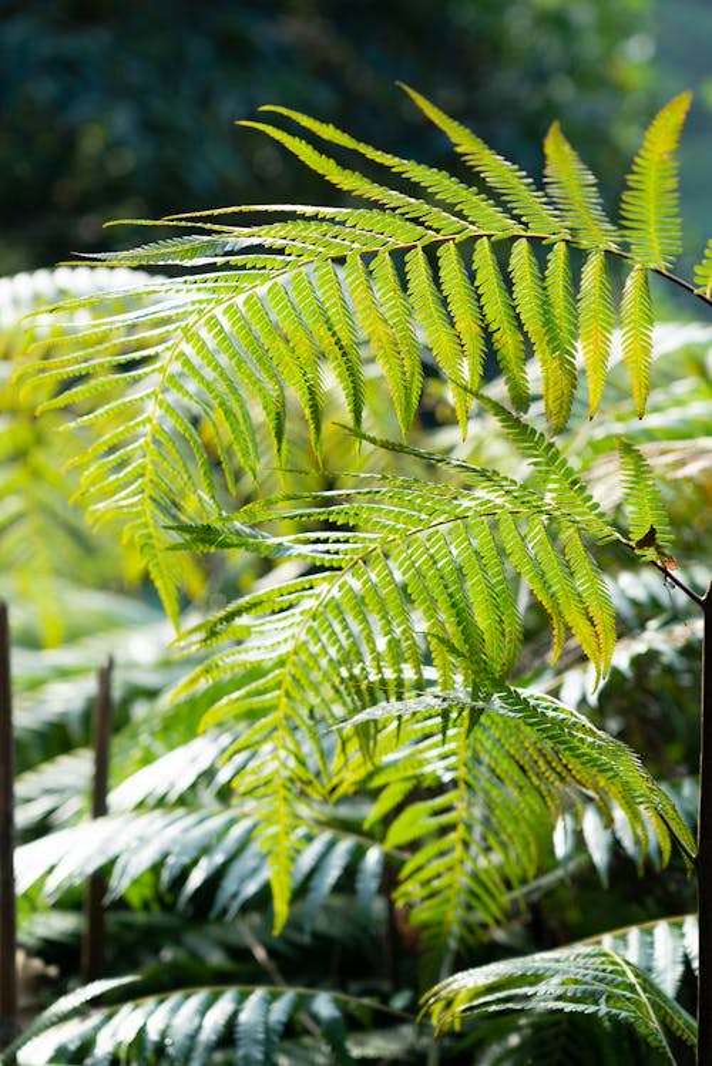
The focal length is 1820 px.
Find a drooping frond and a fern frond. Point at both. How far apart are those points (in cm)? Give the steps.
Drooping frond: pixel (342, 323), depth: about 142.0 cm
Fern frond: pixel (496, 797), depth: about 174.5 cm
Gap in the image plane: about 44.3 cm
Depth gap = 174.5 - 142.0 = 32.5 cm
Distance = sqrt(gap in the image plane^2 + depth gap^2) = sqrt(44.3^2 + 32.5^2) = 54.9 cm
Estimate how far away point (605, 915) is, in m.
2.012
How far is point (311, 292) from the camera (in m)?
1.411
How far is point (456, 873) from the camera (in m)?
1.804
